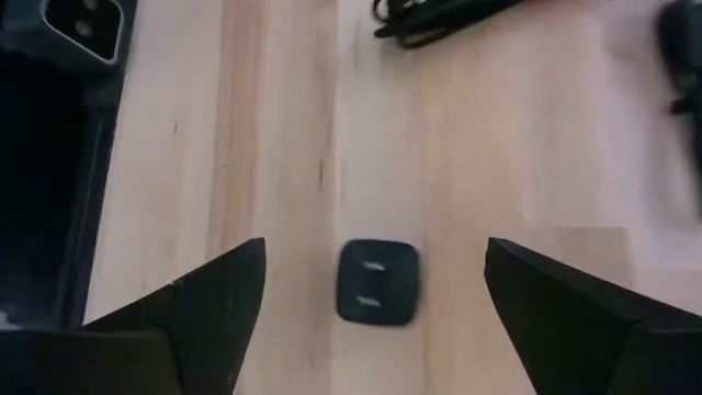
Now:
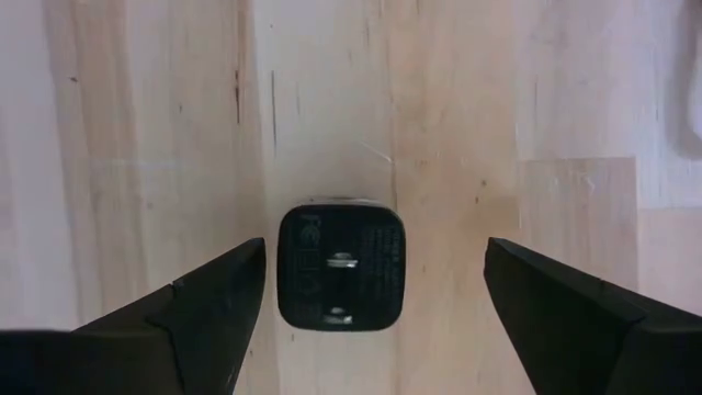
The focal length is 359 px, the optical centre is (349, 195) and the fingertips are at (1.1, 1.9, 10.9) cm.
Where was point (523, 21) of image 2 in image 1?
[521, 132]
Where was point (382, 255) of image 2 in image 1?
[406, 270]
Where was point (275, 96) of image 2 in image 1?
[346, 175]
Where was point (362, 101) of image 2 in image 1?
[404, 183]
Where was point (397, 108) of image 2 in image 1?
[428, 189]
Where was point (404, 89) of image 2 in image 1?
[433, 177]
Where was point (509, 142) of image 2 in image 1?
[514, 213]
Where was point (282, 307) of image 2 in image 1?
[338, 307]
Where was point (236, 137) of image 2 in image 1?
[317, 199]
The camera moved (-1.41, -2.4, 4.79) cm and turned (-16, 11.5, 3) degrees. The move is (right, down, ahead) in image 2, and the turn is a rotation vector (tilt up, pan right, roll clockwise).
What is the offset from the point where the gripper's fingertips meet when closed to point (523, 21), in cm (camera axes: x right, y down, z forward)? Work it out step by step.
In image 1: (521, 132)
Lens distortion: small
With the camera's turn undone = (521, 132) rotated by (16, -11.5, -3) degrees = (444, 22)
Shift in x = 444 - 523 = -79 px
Pixels from centre = 444 - 349 = 95 px
Depth = (focal length × move right - pixels from centre × move ahead) / shift = (359 × (-1.41) - 95 × 4.79) / (-79) = (-506.19 - 455.05) / (-79) = -961.24 / (-79) = 12.2 cm
Right of the camera = (x - centre x) × depth / focal length = (523 - 349) × 12.2 / 359 = 5.9 cm
Down from the camera = (y - centre y) × depth / focal length = (21 - 195) × 12.2 / 359 = -5.9 cm
From the fingertips = (right, down, depth) - fingertips = (5.9, -5.9, 12.2) - (1.1, 1.9, 10.9) = (4.8, -7.8, 1.3) cm
If I closed now, would that point be between the fingertips? no
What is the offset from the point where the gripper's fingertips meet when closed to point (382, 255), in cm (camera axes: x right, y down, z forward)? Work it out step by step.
In image 1: (406, 270)
Lens distortion: small
With the camera's turn undone = (406, 270) rotated by (16, -11.5, -3) degrees = (334, 167)
Shift in y = 167 - 255 = -88 px
Pixels from centre = 167 - 195 = -28 px
Depth = (focal length × move down - pixels from centre × move ahead) / shift = (359 × (-2.4) - (-28) × 4.79) / (-88) = (-861.6 - (-134.12)) / (-88) = -727.48 / (-88) = 8.3 cm
Right of the camera = (x - centre x) × depth / focal length = (382 - 349) × 8.3 / 359 = 0.8 cm
Down from the camera = (y - centre y) × depth / focal length = (255 - 195) × 8.3 / 359 = 1.4 cm
From the fingertips = (right, down, depth) - fingertips = (0.8, 1.4, 8.3) - (1.1, 1.9, 10.9) = (-0.3, -0.5, -2.6) cm
If I closed now, would that point be between the fingertips? maybe
